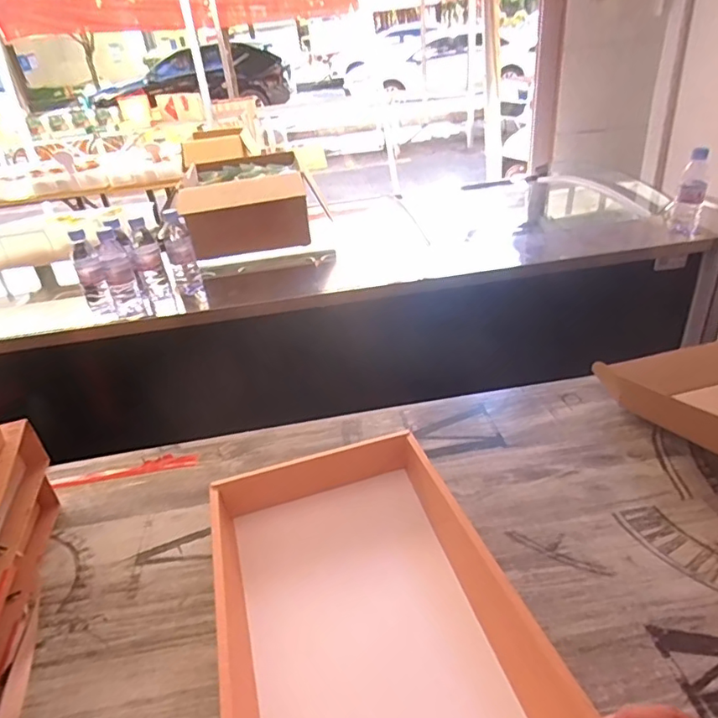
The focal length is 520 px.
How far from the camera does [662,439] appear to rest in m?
0.757

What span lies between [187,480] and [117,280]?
1.699ft

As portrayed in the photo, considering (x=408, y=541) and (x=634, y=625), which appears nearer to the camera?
(x=634, y=625)

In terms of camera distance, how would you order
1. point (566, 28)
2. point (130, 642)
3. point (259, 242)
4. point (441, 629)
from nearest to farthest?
point (130, 642)
point (441, 629)
point (259, 242)
point (566, 28)

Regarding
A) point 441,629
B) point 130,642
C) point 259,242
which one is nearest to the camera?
point 130,642

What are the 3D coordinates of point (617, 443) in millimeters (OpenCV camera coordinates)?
(376, 122, 761)

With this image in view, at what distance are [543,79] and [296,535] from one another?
218.7cm

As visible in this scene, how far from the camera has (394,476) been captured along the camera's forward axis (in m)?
0.745

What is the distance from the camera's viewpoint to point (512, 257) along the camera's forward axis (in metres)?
2.566

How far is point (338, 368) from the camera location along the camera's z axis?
54.72 inches

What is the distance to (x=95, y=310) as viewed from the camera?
1.183m

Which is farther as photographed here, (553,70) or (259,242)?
(553,70)

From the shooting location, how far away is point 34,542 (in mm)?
715

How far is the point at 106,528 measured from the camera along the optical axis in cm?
73.1

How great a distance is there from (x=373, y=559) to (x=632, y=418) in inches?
17.42

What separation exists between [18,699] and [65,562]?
0.563 ft

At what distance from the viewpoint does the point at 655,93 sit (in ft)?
6.606

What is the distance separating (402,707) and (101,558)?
0.424 m

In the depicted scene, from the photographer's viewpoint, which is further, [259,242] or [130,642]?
[259,242]

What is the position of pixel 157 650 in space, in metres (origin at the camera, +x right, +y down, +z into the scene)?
(-0.217, 0.313, 0.563)

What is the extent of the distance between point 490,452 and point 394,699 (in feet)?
1.124

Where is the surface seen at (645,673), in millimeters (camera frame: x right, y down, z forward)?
(268, 294, 490)

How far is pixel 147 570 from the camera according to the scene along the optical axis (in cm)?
65.8
